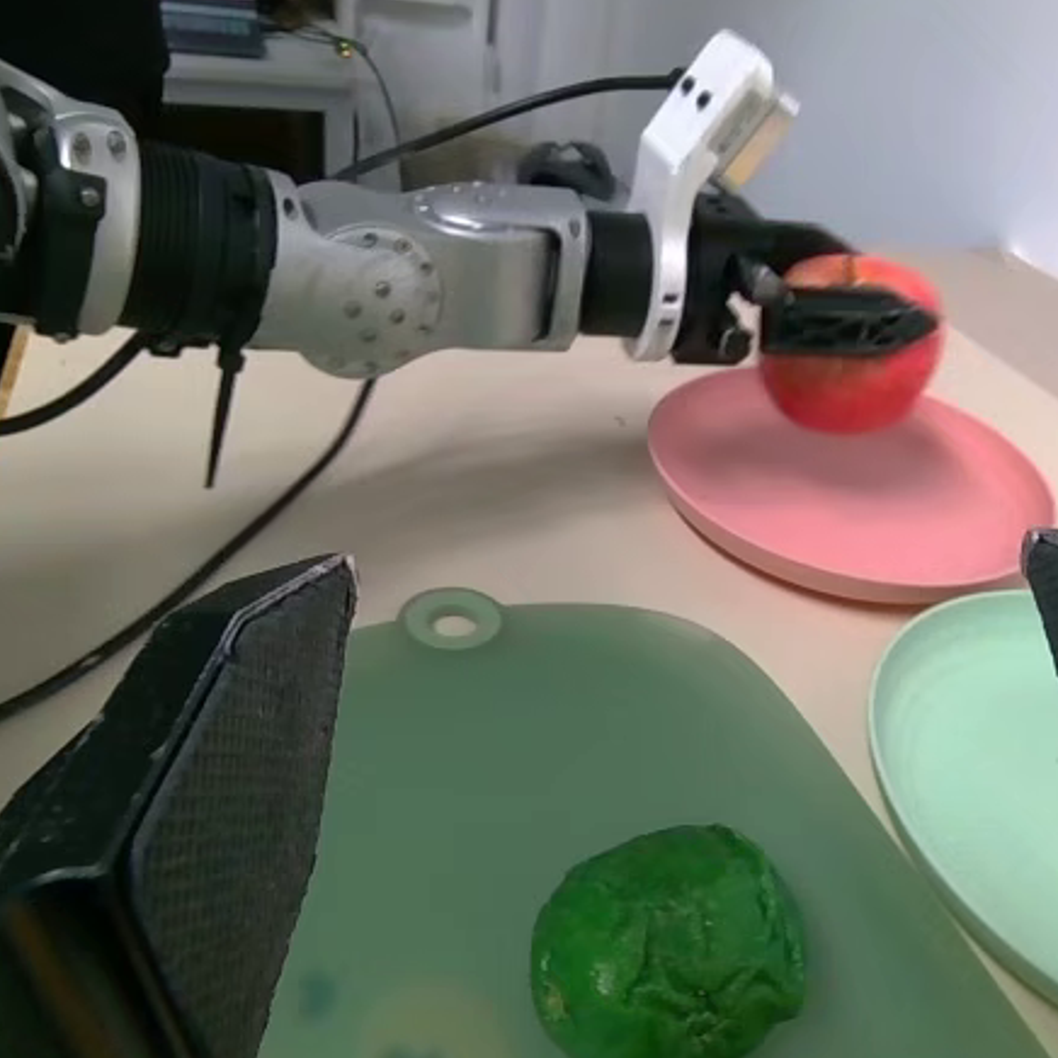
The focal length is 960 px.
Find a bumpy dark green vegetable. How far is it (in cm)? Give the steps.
Location: (666, 937)
Opposite edges: (541, 1021), (789, 897)
Apparent size = √((789 - 541)² + (1021 - 897)²) = 277 px
Real size ≈ 6.3 cm
Distance = focal length × real size / apparent size = 960 × 6.3 / 277 = 21.8 cm
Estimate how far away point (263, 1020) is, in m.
0.07
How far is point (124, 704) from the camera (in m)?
0.07
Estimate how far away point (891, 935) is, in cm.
26.5
